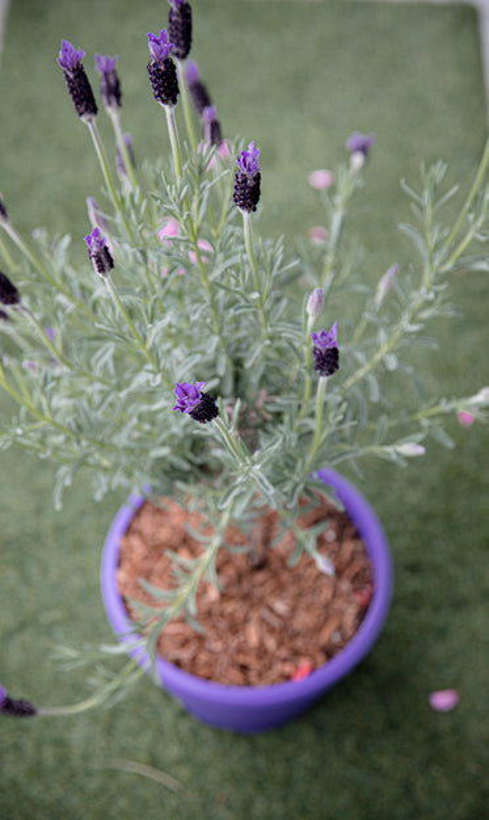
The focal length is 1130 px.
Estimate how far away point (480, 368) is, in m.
1.091
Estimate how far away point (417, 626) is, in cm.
94.2
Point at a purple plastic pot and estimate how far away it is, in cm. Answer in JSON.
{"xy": [274, 696], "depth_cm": 76.0}
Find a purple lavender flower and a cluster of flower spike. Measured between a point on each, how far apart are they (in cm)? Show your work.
Purple lavender flower: at (78, 82), depth ≈ 55.5 cm
Cluster of flower spike: at (247, 180), depth ≈ 51.8 cm
Offset across the image ≈ 10.0 cm
Depth offset = 55.5 − 51.8 = 3.7 cm
Straight-line distance = √(offset across the image² + depth offset²) = √(10.0² + 3.7²) = 10.7 cm
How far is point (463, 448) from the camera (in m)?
1.047
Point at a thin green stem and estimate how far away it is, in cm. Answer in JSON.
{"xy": [108, 175], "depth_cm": 57.3}
